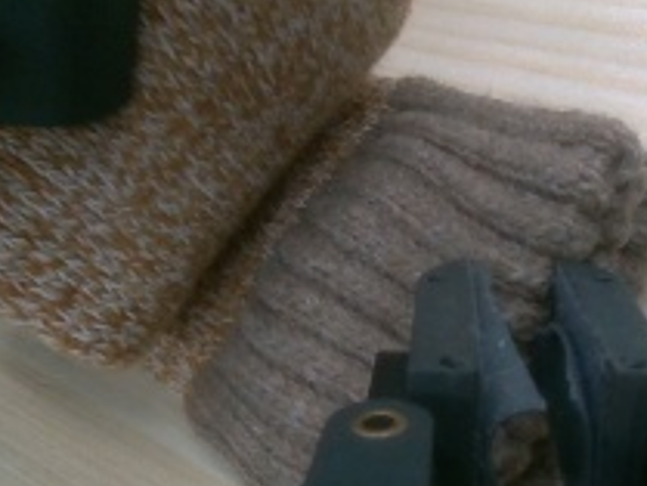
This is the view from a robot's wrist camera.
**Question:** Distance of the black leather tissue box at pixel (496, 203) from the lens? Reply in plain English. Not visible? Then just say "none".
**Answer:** none

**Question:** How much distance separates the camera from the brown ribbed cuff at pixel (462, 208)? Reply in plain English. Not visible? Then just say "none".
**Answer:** 108 mm.

